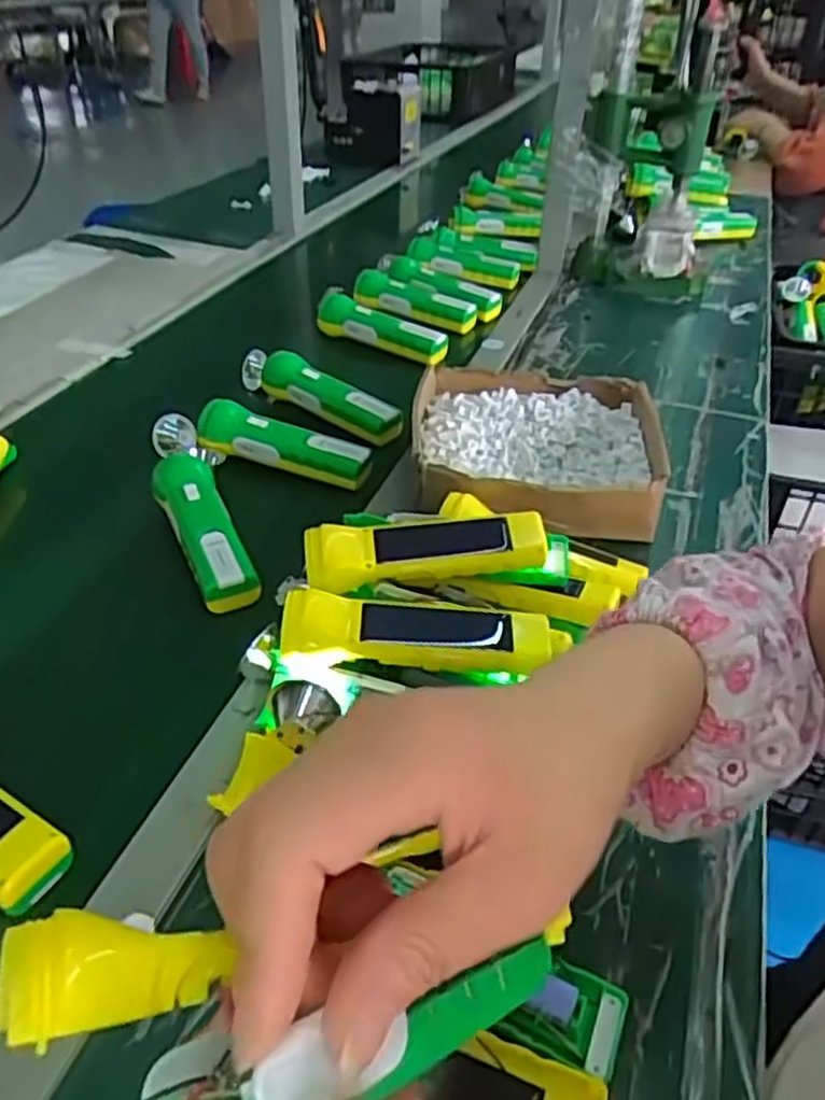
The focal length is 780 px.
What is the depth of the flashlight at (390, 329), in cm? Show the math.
Opposite edges: (318, 305), (445, 359)
True span ≈ 16.4 cm
Span in pixels = √((445 - 318)² + (359 - 305)²) = 138 px
Depth = focal length × true span / span in pixels = 780 × 16.4 / 138 = 92.7 cm
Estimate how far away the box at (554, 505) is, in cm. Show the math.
Opposite edges: (413, 446), (669, 463)
True span ≈ 23.2 cm
Span in pixels = √((669 - 413)² + (463 - 446)²) = 257 px
Depth = focal length × true span / span in pixels = 780 × 23.2 / 257 = 70.4 cm
